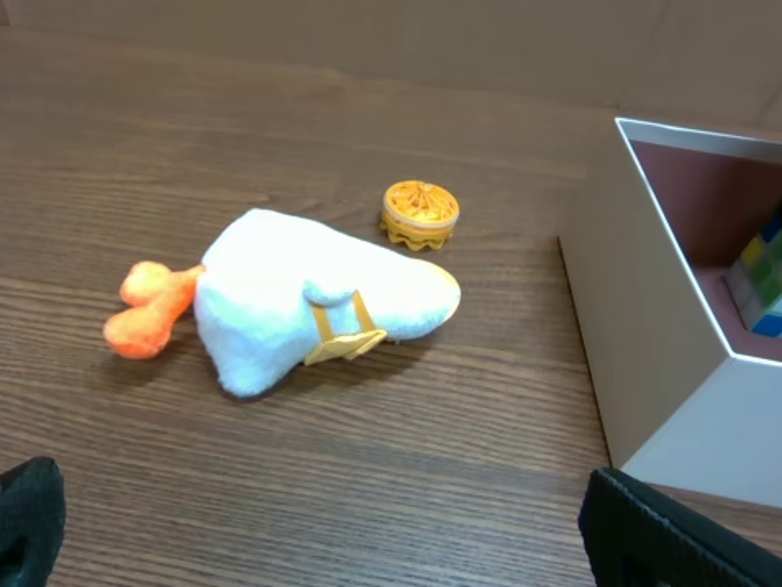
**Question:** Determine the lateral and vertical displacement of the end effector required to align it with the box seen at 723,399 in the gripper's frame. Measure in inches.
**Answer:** Go 5.8 in right and 1.9 in down.

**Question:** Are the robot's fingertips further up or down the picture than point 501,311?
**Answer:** In the picture, the robot's fingertips appear further down.

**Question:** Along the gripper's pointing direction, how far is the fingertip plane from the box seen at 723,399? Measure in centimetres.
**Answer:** 8.8 cm more.

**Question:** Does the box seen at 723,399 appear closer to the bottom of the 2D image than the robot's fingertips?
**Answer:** No.

